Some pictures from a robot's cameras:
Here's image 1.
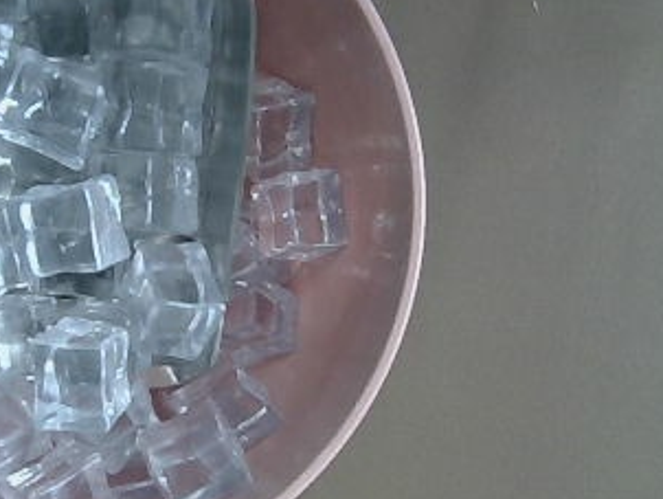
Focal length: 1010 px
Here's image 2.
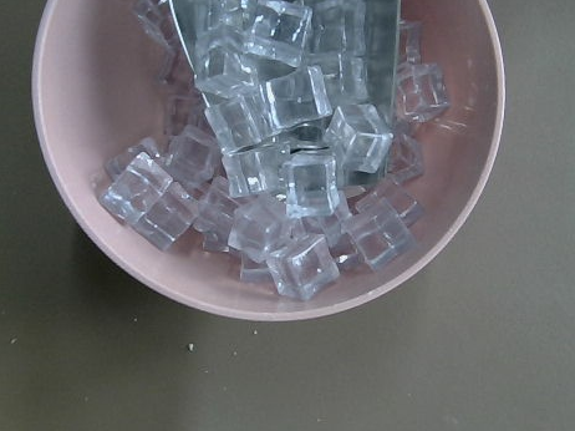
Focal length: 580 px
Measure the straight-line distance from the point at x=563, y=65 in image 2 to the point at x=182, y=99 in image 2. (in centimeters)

23.4cm.

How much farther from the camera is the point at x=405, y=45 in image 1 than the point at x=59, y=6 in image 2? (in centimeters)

13.0cm.

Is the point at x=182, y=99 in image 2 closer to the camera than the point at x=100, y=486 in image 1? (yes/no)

No.

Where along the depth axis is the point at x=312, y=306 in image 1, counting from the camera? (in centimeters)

31.3cm.

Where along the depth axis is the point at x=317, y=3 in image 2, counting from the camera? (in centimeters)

25.5cm.

